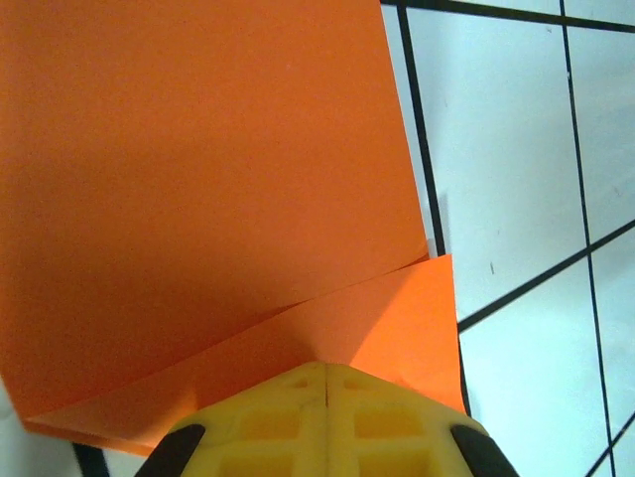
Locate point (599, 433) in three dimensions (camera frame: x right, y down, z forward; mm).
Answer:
(135, 92, 185)

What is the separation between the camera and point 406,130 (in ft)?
0.368

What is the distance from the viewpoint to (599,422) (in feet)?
0.608

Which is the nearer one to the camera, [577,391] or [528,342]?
[528,342]

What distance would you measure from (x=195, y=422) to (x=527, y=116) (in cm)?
15.2

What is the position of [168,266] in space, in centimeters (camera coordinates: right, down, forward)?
(-2.8, 0.5, 7.5)

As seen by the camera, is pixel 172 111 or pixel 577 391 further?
pixel 577 391

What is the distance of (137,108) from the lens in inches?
2.83

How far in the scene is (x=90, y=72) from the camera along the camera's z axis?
0.223 ft

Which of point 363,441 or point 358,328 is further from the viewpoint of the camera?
point 358,328

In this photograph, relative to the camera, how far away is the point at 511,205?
14.3 centimetres

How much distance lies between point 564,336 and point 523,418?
4.2 centimetres

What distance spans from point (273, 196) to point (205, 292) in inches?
1.00

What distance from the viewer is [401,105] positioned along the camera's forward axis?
11.1 cm

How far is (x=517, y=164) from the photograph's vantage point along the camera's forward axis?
0.144 metres

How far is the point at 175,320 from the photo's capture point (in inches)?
2.97

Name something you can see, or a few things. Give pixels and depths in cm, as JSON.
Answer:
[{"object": "paper", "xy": [198, 179], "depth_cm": 7.8}]
